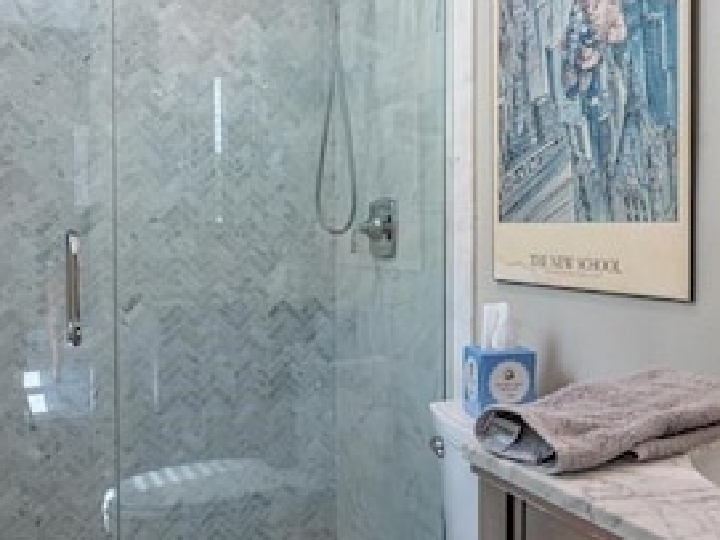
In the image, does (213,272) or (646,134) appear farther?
(213,272)

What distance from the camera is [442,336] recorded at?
2032 mm

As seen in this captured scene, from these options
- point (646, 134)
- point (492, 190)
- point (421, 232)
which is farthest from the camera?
point (421, 232)

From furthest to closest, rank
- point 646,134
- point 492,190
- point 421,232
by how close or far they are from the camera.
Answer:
point 421,232 > point 492,190 > point 646,134

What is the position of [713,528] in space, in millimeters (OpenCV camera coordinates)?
(293, 214, 623)

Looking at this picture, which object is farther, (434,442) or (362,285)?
(362,285)

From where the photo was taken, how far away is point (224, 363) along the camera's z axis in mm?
2482

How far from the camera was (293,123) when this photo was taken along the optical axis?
8.04 feet

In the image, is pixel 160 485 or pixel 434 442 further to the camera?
pixel 160 485

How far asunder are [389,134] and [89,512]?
1302mm

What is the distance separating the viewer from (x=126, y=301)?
2.34m

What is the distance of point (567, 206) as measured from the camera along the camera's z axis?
1.49 m

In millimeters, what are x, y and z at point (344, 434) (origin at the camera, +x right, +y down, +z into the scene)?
(-31, 492, 2444)

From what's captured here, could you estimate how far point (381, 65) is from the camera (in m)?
2.26

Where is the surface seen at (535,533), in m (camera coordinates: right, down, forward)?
(0.19, 0.28, 0.82)

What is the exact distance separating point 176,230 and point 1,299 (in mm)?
462

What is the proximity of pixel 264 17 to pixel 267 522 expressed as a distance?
1497mm

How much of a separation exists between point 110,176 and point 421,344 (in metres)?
0.94

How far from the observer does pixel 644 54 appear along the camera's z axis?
127cm

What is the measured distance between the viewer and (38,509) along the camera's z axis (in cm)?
231

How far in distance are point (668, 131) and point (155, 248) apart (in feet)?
5.11

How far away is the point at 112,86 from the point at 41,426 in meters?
0.93

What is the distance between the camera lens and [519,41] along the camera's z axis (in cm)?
162
